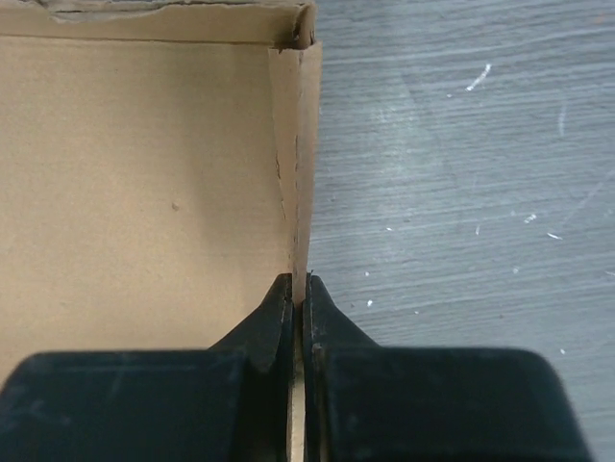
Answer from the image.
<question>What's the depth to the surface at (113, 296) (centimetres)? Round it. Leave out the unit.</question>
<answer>18</answer>
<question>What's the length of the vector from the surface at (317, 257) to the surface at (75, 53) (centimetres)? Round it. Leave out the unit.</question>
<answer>12</answer>
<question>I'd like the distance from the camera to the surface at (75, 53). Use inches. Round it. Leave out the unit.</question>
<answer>5</answer>
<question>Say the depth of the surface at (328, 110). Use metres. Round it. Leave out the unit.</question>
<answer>0.15</answer>
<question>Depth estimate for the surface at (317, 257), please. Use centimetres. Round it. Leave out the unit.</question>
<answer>18</answer>
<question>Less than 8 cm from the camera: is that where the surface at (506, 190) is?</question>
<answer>no</answer>
